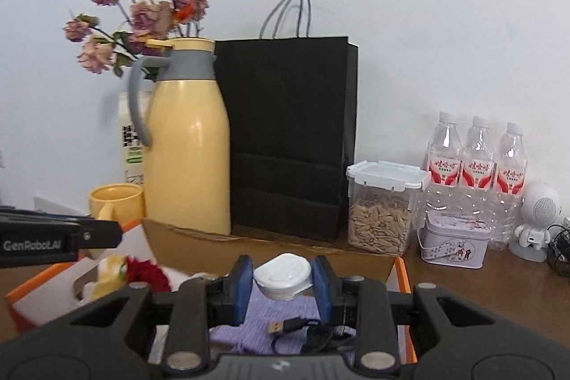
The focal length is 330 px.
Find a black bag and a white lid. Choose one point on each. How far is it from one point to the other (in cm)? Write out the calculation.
Black bag: at (287, 92), depth ~ 51.3 cm
White lid: at (391, 176), depth ~ 46.1 cm
Difference across the image ~ 20.2 cm
Depth difference = 51.3 - 46.1 = 5.2 cm
Distance = sqrt(difference across the image**2 + depth difference**2) = sqrt(20.2**2 + 5.2**2) = 20.9 cm
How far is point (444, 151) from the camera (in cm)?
50.4
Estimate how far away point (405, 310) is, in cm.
8.6
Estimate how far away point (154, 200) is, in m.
0.469
